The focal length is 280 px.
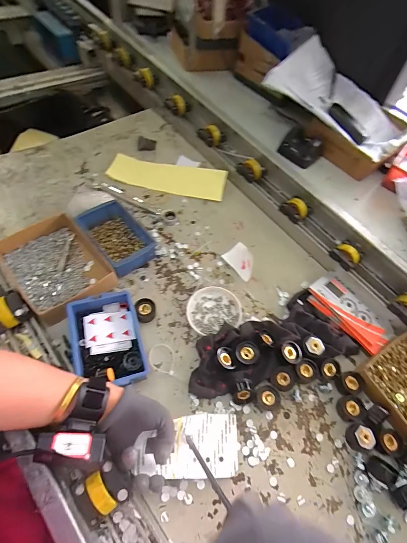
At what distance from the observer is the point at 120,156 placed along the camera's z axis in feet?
2.285

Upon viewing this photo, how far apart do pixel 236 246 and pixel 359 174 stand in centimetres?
32.7

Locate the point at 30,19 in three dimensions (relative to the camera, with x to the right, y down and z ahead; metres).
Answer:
(-0.542, -0.787, 0.944)

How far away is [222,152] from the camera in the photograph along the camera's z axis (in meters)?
0.711

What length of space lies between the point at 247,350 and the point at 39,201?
523 mm

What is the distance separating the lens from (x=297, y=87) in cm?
67.0

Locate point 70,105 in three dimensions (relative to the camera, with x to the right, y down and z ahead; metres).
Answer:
(-0.375, -0.469, 0.835)

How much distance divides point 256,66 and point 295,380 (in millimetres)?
715

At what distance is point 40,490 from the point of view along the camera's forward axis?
293 millimetres

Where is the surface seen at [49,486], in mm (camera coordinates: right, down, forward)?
(-167, 235, 297)

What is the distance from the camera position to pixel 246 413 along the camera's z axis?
1.388 feet

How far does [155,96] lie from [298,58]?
0.370 m

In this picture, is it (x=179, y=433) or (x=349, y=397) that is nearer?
(x=179, y=433)

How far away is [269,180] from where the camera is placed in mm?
651

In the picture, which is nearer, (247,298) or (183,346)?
(183,346)

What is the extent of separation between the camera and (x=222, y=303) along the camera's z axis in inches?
20.59

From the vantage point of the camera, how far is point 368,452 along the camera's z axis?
0.391 m

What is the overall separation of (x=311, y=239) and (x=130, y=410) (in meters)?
0.464

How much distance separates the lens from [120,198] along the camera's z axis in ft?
2.071

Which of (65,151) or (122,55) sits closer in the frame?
(65,151)

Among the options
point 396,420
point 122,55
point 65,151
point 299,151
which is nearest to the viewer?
point 396,420

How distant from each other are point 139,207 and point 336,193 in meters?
0.430

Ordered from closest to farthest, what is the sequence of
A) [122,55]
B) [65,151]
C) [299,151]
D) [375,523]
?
[375,523] → [299,151] → [65,151] → [122,55]
